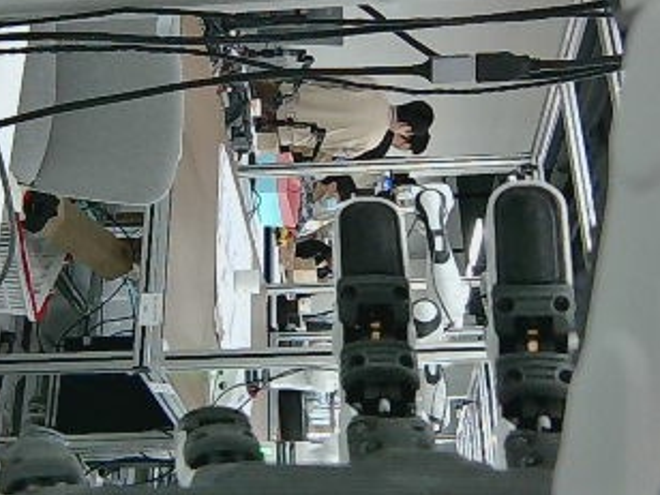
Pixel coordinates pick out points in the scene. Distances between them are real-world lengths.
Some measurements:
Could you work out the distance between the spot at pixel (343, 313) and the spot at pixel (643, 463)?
That's roughly 149 mm.
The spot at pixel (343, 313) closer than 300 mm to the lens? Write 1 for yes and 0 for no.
1
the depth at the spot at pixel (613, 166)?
Roughly 91 mm from the viewpoint.
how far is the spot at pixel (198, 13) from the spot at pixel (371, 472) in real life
About 470 mm apart.
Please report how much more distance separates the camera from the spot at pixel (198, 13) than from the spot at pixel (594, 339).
Something like 458 mm.
